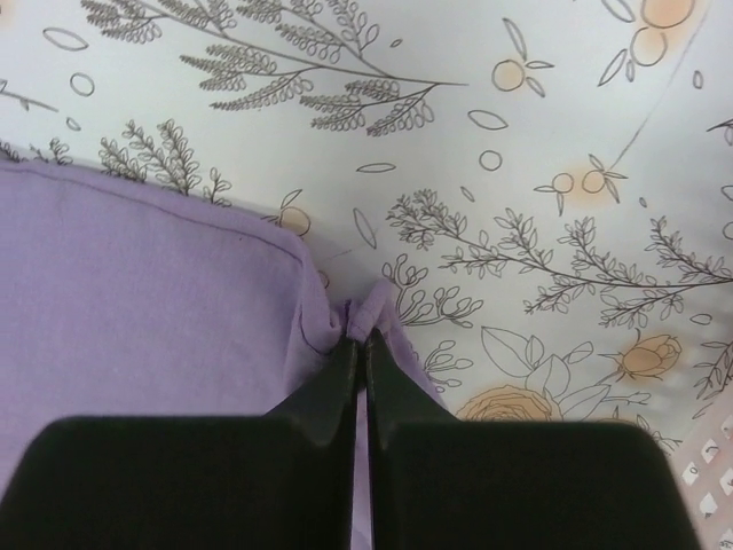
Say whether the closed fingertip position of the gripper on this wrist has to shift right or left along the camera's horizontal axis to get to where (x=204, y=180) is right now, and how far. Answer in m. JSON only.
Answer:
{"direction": "left", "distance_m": 0.047}

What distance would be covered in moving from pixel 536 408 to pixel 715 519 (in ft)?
0.185

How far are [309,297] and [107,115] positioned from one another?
0.078 m

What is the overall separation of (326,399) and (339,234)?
0.064 meters

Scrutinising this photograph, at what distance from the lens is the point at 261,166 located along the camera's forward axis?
132mm

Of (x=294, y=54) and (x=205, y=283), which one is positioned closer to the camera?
(x=294, y=54)

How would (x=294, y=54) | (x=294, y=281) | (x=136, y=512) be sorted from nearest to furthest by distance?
(x=136, y=512) → (x=294, y=54) → (x=294, y=281)

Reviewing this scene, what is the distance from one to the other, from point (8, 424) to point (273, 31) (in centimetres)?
16.9

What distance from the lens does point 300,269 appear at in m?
0.141

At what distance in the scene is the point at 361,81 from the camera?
0.123 metres

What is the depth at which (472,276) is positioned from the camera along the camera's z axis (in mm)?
144

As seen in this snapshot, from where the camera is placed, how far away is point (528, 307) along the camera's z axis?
0.485 ft

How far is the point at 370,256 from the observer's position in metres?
0.142

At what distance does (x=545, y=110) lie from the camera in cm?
12.5

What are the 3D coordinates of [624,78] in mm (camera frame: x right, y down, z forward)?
(70, -55, 121)

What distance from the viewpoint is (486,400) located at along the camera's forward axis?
0.162m

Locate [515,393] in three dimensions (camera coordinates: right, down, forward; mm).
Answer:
(53, 41, 161)

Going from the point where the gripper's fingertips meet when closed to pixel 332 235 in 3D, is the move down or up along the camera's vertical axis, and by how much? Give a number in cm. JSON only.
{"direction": "up", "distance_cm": 3.3}

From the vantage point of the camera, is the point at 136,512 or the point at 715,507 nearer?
the point at 136,512

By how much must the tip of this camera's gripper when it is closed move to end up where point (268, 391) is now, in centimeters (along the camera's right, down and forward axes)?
(-3.3, 2.0, 0.8)

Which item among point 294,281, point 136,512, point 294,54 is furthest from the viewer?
point 294,281

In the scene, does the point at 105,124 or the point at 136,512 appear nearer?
the point at 136,512

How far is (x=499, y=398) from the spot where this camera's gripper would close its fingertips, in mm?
56

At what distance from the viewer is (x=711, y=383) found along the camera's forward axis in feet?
0.515

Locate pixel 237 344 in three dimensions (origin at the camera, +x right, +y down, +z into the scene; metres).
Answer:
(-0.043, 0.022, 0.151)

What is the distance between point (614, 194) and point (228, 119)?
0.115 m

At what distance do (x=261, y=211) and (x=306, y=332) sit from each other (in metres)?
0.040
